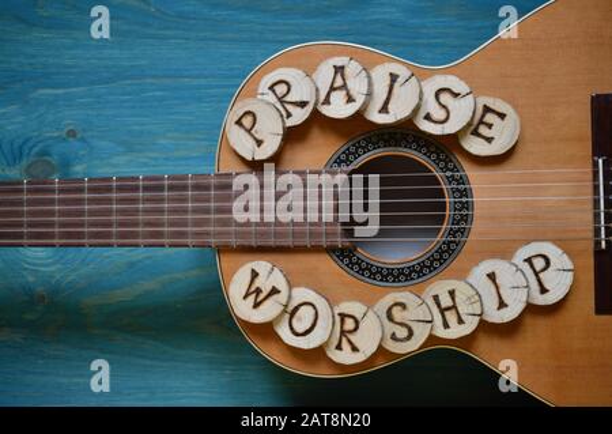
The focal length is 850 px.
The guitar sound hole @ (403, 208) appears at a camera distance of 0.722 m.
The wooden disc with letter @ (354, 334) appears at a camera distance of 0.625 m.
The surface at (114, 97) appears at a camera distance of 0.740 m.
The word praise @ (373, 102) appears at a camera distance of 0.631 m.
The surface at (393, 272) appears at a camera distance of 0.641 m.
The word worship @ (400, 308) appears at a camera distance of 0.624 m.
